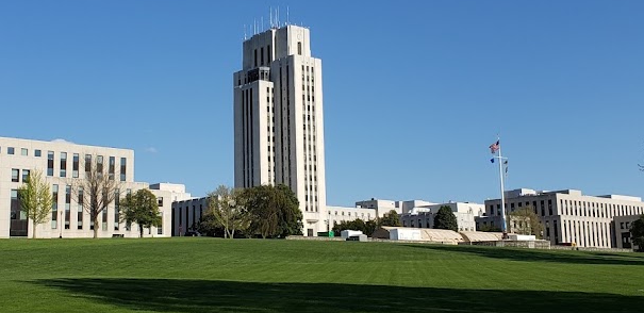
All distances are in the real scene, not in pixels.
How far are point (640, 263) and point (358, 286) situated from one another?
34953 millimetres

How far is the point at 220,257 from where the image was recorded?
2191 inches

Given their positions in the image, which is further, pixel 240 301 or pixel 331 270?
pixel 331 270

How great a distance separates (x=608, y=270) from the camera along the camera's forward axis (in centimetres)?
4280

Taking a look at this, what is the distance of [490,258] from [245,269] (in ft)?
88.5

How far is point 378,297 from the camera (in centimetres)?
2360

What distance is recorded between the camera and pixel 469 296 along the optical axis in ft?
79.2

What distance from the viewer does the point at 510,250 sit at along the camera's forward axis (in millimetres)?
75082

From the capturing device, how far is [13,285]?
26.3 metres

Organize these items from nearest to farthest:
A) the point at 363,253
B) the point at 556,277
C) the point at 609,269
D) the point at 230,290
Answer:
the point at 230,290 < the point at 556,277 < the point at 609,269 < the point at 363,253

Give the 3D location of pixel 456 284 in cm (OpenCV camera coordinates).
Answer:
(499, 482, 2988)

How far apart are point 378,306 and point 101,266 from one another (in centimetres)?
2731

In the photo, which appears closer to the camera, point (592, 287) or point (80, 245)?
point (592, 287)

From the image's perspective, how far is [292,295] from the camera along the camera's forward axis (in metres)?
24.0

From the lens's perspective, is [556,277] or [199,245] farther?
[199,245]

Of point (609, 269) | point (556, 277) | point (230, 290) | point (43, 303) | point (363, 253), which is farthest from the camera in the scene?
point (363, 253)

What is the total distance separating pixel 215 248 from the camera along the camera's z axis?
6725cm

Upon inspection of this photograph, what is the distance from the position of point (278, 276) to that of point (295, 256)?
2589 cm

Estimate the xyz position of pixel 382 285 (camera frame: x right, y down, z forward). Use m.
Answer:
(2.18, 4.75, 28.91)

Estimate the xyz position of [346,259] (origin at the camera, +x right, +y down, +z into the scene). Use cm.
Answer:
(174, 765, 5836)

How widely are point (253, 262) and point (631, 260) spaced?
31.5 metres

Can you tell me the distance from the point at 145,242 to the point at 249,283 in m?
51.6

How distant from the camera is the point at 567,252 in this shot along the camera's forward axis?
81.5 metres
